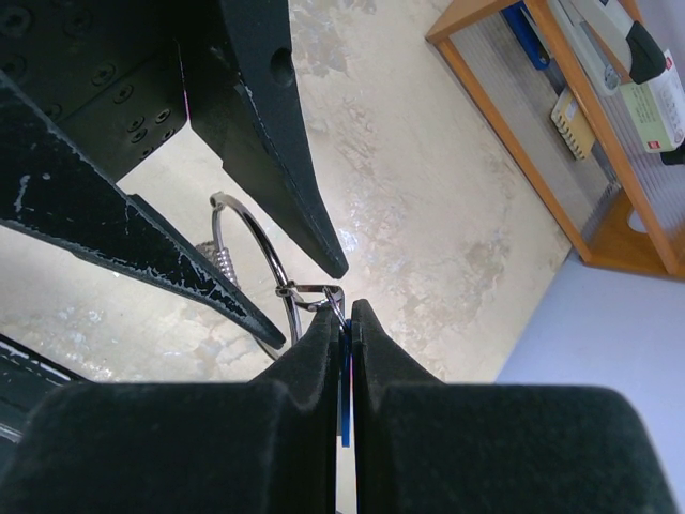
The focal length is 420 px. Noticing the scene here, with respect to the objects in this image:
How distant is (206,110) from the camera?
0.13 metres

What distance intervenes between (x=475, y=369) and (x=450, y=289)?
14.3 centimetres

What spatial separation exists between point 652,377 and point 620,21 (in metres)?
0.45

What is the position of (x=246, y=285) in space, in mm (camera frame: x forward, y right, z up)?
(472, -115, -25)

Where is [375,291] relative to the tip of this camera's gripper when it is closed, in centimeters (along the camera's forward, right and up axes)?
(40.2, 3.5, -2.2)

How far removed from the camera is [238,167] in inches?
5.58

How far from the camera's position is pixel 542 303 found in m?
0.75

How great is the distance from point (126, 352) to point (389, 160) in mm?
374

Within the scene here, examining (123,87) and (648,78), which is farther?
(648,78)

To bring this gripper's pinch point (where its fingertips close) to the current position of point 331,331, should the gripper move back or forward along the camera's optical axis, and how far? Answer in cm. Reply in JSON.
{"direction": "back", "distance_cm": 4.0}

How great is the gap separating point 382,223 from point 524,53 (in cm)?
35.9

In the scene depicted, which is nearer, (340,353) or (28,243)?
(340,353)

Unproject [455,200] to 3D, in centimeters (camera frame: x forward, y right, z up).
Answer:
(59.8, 15.1, 8.8)

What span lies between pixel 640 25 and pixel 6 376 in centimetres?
70.4

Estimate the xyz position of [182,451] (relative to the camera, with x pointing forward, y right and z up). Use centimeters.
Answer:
(3.1, -1.2, -1.4)

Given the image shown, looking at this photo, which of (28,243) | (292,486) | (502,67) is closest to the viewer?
(292,486)

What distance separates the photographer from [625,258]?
27.32 inches

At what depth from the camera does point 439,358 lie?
61.4 centimetres

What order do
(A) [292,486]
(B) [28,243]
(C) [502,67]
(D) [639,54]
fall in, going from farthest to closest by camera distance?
(C) [502,67] > (D) [639,54] > (B) [28,243] > (A) [292,486]

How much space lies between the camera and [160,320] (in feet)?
1.42

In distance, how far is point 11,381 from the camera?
375 mm

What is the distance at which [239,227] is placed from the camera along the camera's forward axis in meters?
0.46

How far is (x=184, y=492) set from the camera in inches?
1.16

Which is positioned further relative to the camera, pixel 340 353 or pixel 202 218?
pixel 202 218

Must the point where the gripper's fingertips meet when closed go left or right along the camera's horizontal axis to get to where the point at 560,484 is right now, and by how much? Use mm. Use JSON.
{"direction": "right", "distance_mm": 16}

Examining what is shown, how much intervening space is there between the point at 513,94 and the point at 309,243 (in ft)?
1.97

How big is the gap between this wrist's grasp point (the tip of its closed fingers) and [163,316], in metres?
0.34
